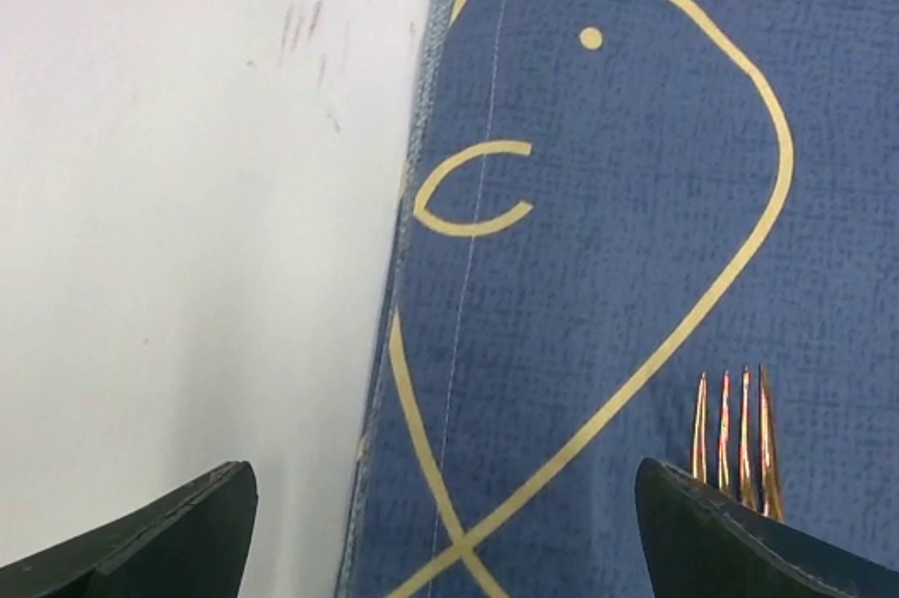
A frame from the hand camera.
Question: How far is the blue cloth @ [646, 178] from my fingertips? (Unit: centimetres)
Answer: ~10.9cm

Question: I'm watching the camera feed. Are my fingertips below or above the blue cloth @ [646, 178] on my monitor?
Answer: below

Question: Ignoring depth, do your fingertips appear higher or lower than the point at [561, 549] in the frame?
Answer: higher

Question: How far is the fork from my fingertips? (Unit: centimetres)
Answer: ~8.8cm

